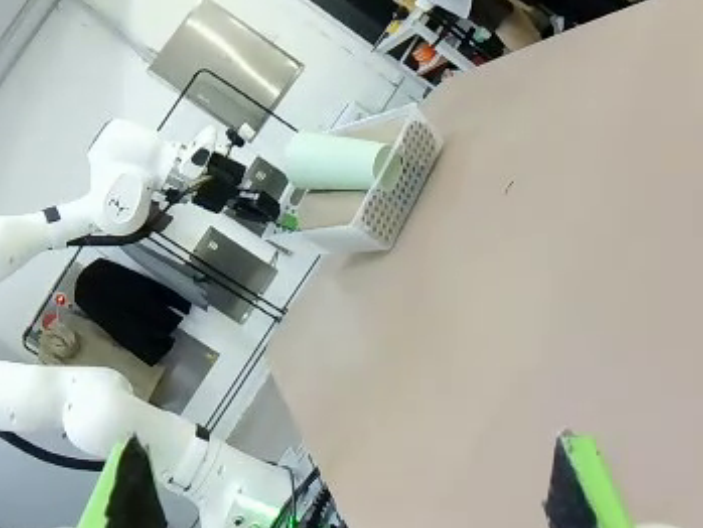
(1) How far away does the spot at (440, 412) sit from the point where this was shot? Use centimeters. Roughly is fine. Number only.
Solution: 60
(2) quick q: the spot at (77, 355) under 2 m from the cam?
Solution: no
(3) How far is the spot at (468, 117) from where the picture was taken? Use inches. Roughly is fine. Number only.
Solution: 40
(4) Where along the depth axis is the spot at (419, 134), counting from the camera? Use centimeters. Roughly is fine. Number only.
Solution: 100
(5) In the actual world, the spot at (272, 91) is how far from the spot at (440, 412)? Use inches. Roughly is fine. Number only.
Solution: 158
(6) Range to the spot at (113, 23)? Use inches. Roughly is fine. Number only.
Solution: 165
